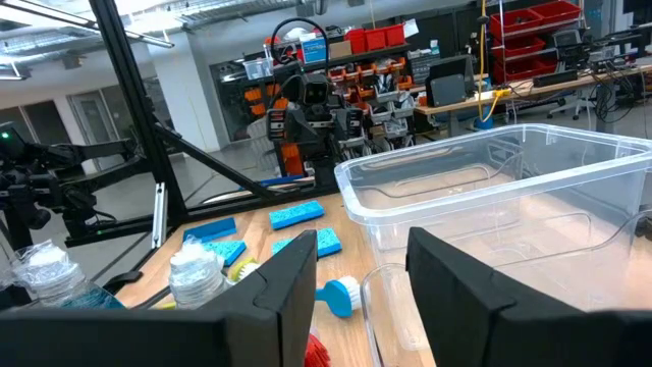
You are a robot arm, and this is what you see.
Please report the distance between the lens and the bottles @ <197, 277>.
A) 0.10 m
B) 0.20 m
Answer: B
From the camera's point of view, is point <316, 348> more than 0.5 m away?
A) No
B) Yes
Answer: A
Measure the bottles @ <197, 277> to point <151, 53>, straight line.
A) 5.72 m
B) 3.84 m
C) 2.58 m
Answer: A
